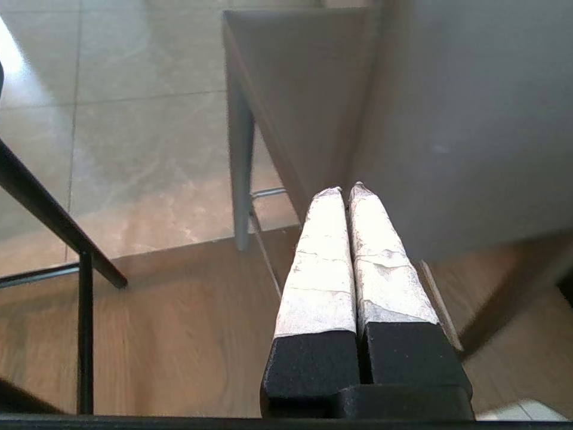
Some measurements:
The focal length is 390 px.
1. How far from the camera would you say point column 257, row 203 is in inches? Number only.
44.0
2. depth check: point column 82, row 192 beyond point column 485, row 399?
yes
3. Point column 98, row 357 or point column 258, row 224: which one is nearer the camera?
point column 98, row 357
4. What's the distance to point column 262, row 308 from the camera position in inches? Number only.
36.2
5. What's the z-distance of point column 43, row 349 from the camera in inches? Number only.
32.2
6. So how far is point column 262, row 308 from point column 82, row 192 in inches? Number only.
23.4
